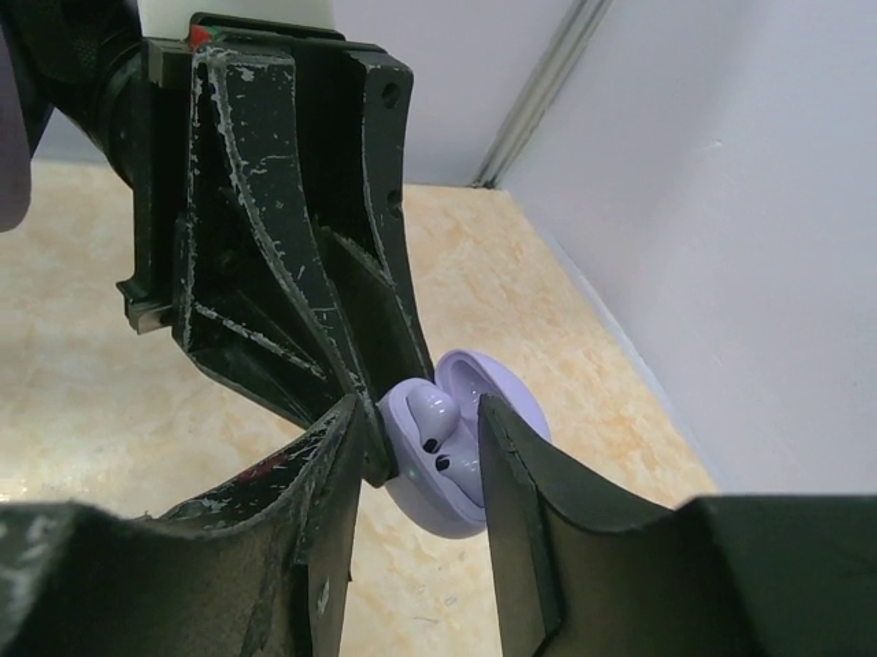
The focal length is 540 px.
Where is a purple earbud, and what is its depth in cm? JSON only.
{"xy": [430, 418], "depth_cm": 14.9}
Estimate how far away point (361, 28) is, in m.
0.617
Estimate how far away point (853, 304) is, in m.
0.522
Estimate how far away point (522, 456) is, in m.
0.098
